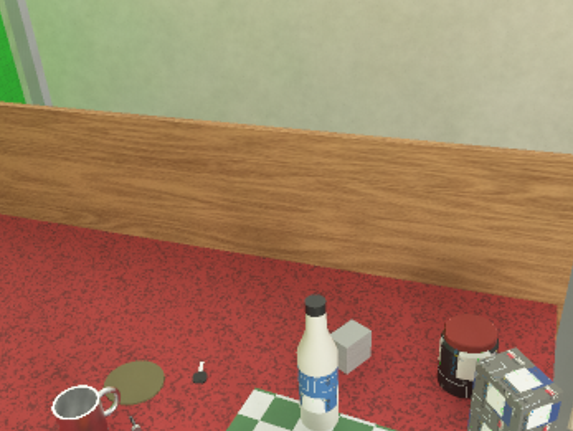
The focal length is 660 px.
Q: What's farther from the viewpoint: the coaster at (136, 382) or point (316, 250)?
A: Point (316, 250).
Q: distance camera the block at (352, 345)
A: Approximately 109.4 cm.
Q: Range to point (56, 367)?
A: Approximately 116.5 cm.
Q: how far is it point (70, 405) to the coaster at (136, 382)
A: Approximately 12.8 cm.
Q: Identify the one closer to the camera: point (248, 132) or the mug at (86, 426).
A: The mug at (86, 426).
